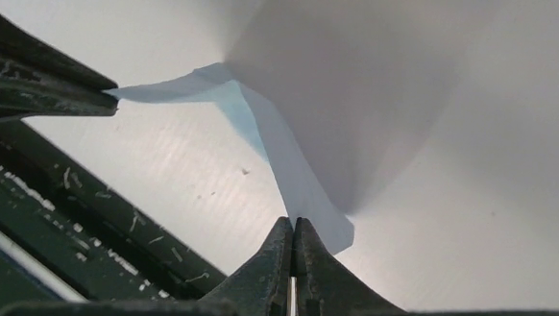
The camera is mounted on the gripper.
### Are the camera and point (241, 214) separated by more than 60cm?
No

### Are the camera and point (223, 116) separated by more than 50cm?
No

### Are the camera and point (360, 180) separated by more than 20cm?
Yes

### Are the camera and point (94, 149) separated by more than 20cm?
Yes

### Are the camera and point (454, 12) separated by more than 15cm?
Yes

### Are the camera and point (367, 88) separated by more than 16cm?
Yes

